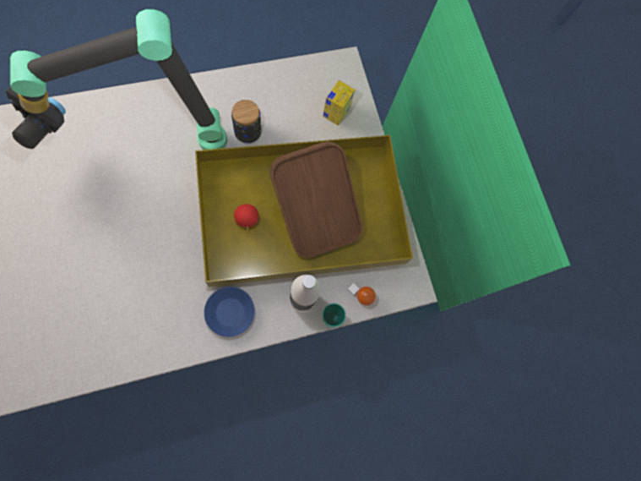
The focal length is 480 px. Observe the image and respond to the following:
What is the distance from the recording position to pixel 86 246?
1.41m

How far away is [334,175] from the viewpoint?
1383 millimetres

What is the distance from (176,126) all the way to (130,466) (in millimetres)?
1325

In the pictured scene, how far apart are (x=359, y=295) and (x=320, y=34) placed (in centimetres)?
163.7

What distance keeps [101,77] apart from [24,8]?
0.54m

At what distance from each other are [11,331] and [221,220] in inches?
25.41

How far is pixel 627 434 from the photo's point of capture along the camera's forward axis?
2.10m

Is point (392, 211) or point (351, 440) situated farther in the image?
point (351, 440)

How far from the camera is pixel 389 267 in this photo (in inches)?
58.17

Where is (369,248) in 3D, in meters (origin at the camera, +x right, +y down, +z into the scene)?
(0.152, 0.024, 1.485)

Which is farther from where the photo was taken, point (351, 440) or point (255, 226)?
point (351, 440)

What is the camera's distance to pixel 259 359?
80.28 inches

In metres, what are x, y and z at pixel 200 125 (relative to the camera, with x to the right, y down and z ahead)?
(-0.343, -0.329, 1.387)

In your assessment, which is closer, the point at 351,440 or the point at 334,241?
the point at 334,241

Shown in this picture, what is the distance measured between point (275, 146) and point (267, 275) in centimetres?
40.1

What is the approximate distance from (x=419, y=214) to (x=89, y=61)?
1.47 m

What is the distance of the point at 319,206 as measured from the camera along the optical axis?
1.41 m

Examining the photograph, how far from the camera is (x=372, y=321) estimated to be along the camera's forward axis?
212.5 centimetres

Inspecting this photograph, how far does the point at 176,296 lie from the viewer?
4.582 ft

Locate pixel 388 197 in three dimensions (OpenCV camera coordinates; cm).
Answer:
(21.9, -13.7, 153.4)

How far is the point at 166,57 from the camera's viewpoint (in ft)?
3.47
